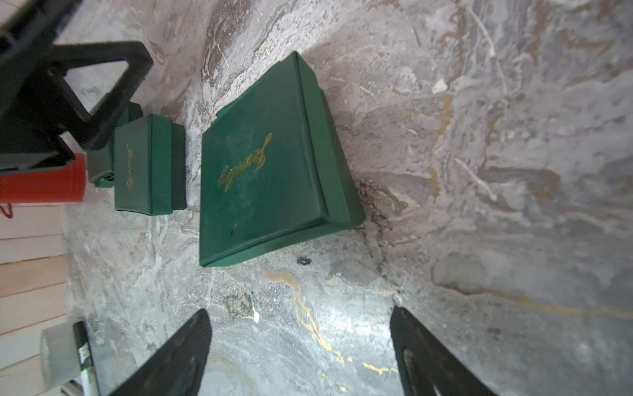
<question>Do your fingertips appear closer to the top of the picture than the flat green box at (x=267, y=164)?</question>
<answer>No.</answer>
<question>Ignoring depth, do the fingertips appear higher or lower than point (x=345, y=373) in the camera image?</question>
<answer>Higher.</answer>
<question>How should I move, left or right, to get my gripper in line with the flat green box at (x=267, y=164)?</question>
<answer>Left.</answer>
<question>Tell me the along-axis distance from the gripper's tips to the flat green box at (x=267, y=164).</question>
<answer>4.2 cm.</answer>
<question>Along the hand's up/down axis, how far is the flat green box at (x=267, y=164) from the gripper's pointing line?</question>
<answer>Up: 5.2 cm.</answer>
